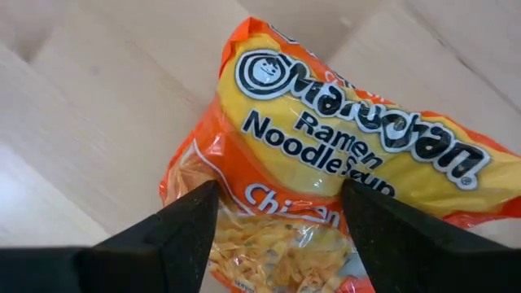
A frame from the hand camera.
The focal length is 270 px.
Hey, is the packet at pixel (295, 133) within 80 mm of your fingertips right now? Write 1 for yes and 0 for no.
1
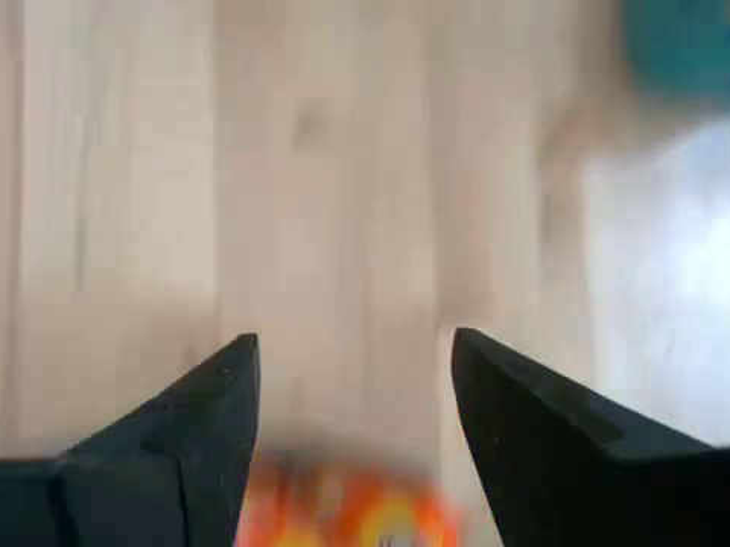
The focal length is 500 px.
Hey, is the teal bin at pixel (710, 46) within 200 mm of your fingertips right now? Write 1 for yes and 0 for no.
0
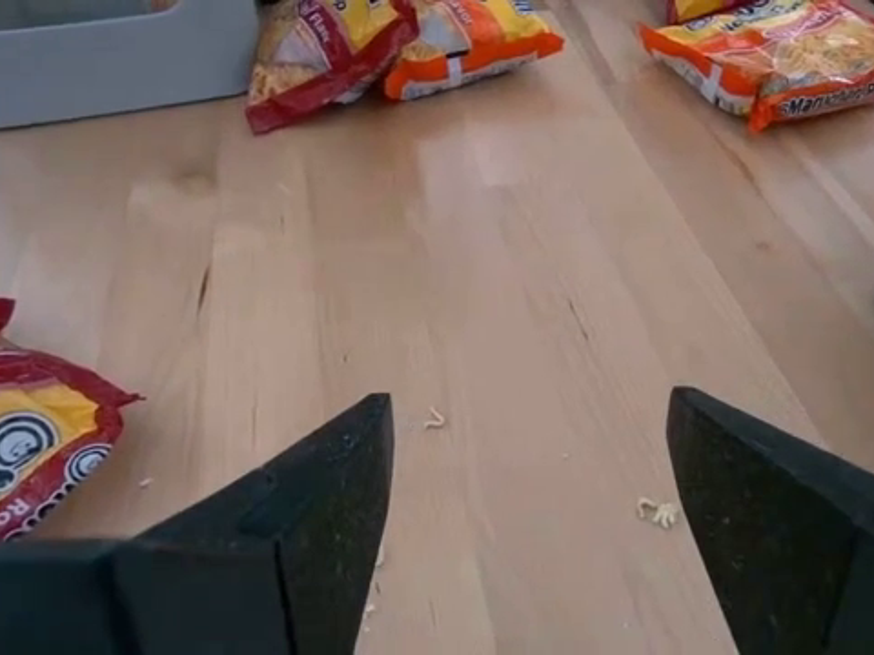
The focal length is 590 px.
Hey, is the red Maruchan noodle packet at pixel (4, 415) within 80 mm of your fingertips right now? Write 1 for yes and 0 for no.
0
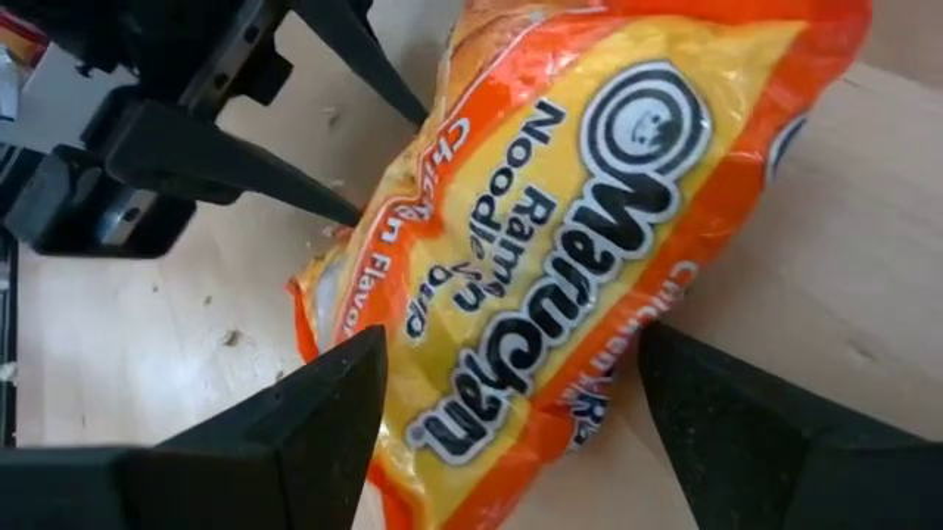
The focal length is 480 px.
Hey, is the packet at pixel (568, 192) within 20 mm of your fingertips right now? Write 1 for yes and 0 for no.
0
